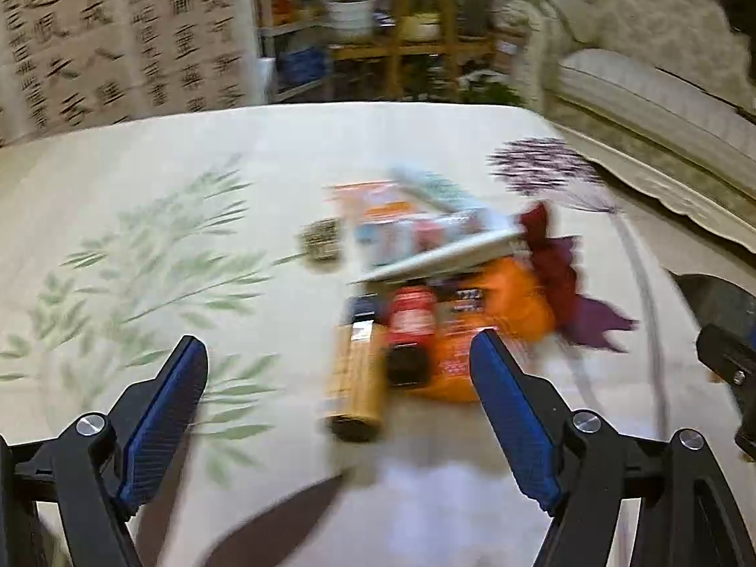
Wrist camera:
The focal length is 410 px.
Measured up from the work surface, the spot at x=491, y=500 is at 0.0 cm.
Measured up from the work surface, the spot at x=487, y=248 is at 4.1 cm.
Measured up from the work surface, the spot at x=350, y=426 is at 1.6 cm.
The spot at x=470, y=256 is 3.5 cm above the work surface.
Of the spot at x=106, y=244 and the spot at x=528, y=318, the spot at x=528, y=318 is higher.
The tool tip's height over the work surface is 6.1 cm.
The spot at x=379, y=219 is 2.4 cm above the work surface.
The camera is 17.2 cm above the work surface.
